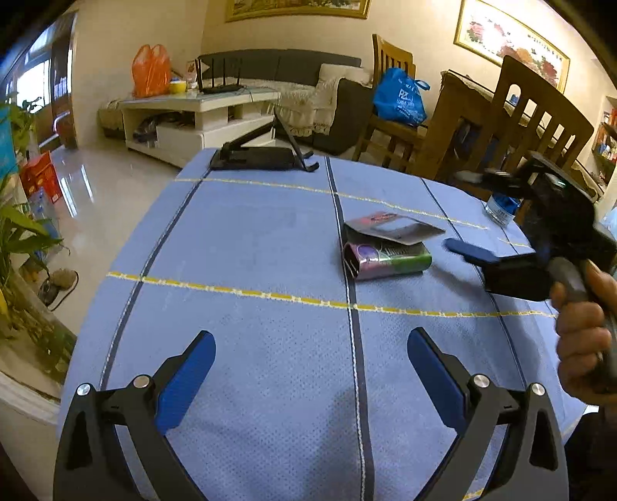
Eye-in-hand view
Tell me how far into the scene the point at (251, 239) sits, measured from the camera.
19.7 cm.
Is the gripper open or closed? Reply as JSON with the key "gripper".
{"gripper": "open"}
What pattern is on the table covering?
It is blue with dark and yellow lines crossing to form a large grid.
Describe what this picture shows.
A wrist-camera view of a home living area, with a small green and pink box and a flat card-like item on a blue-covered table, and a hand holding a black device at the right.
Is the point at (385, 251) more remote from the camera than the spot at (429, 181)? Write 1 for yes and 0 for no.
0
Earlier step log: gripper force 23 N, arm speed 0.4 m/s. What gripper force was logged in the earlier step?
23 N
